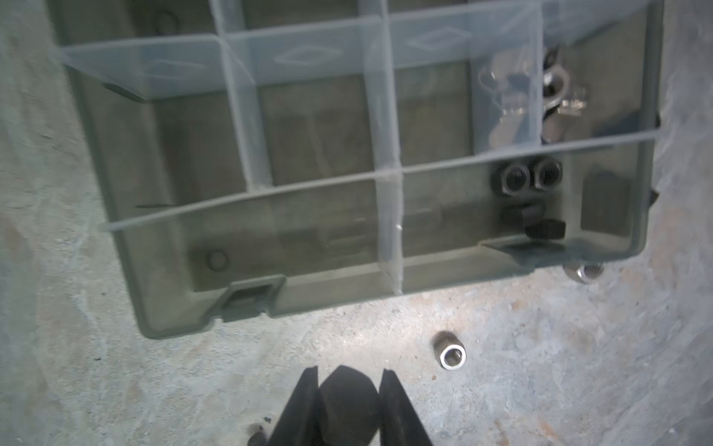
the silver nut at (449, 350) - width = 2.3 cm
